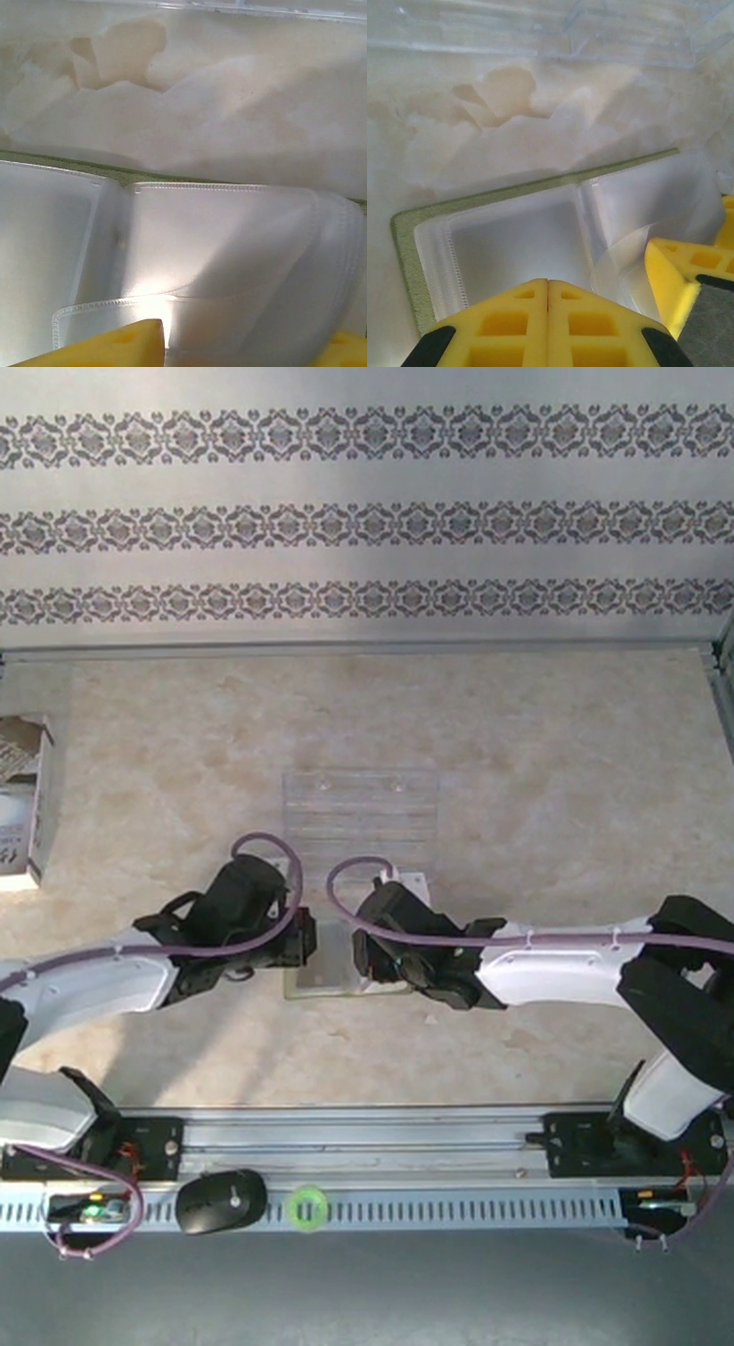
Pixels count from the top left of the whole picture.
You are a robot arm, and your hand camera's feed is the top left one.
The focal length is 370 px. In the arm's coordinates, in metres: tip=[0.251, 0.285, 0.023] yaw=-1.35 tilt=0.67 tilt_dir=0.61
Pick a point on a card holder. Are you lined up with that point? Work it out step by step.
Card holder: at (160, 251)
Where the gripper would land if lowered straight down: (228, 338)
Gap right in the picture ≈ -0.022 m
Gap up in the picture ≈ 0.022 m
Picture right, in the arm's axes = (cos(yaw), sin(yaw)) = (cos(-1.35), sin(-1.35)) = (0.219, -0.976)
Picture up, in the arm's axes = (-sin(yaw), cos(yaw)) = (0.976, 0.219)
Move = gap right * picture right + gap up * picture up = -0.022 * (0.219, -0.976) + 0.022 * (0.976, 0.219) = (0.017, 0.026) m
New position = tip + move = (0.251, 0.285) + (0.017, 0.026) = (0.268, 0.311) m
Length of the move = sqrt(0.017^2 + 0.026^2) = 0.031 m
Lined up (within 0.02 m)? 0.031 >= 0.02, so no
